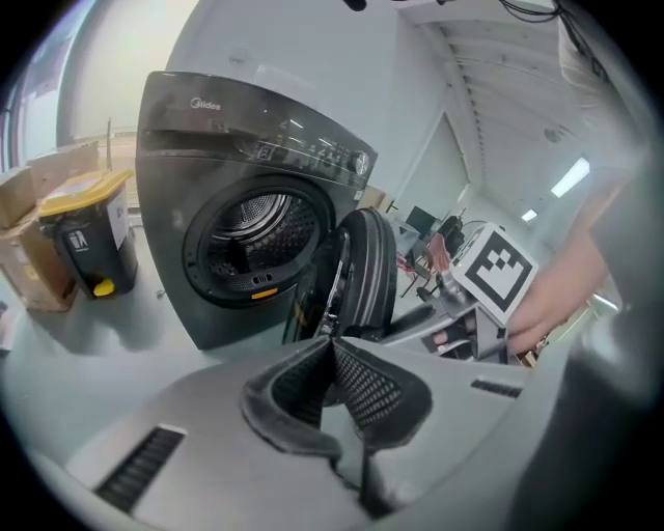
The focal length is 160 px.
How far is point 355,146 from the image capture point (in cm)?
37.6

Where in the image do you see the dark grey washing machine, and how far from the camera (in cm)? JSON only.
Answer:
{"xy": [240, 188], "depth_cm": 27.7}

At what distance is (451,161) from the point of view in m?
2.476

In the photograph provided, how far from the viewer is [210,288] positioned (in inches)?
15.42

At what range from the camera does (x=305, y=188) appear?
380mm

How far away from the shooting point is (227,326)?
53.3 centimetres

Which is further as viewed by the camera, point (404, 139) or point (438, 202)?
point (438, 202)

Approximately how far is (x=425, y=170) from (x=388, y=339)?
9.996ft

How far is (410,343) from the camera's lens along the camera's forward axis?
0.428 ft

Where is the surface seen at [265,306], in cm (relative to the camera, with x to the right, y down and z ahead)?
(-27.9, 18.7, 61.2)

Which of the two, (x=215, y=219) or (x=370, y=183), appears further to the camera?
(x=370, y=183)

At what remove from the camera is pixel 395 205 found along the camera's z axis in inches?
73.67

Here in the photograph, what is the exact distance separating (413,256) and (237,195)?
2122 mm

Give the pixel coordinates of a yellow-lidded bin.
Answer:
(88,233)

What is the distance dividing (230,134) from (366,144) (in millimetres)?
366

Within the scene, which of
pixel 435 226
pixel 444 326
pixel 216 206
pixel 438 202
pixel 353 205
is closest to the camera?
pixel 444 326

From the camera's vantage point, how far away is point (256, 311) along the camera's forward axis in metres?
0.600

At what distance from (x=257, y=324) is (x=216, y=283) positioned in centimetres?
34.3

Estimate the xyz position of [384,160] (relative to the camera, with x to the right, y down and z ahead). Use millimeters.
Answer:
(566, -1101, 1475)
